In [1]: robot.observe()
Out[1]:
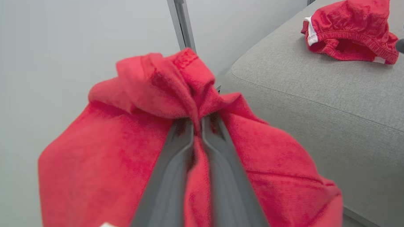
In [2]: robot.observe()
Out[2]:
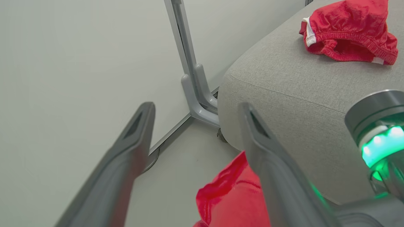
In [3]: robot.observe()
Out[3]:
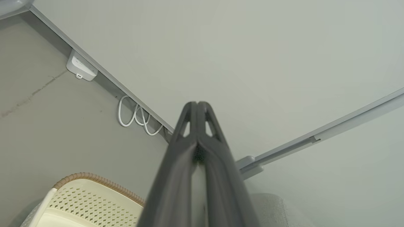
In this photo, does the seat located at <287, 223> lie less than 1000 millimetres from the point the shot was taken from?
Yes
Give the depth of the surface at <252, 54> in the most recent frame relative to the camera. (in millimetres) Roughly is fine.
650
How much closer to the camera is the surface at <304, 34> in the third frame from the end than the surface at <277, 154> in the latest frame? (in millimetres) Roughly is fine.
377
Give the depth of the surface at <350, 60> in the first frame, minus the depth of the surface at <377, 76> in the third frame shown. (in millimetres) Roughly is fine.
-251
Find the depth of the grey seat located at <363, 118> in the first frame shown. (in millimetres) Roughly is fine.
352
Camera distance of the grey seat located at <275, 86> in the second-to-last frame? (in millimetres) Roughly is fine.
455
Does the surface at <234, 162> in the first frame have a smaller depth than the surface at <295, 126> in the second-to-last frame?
Yes
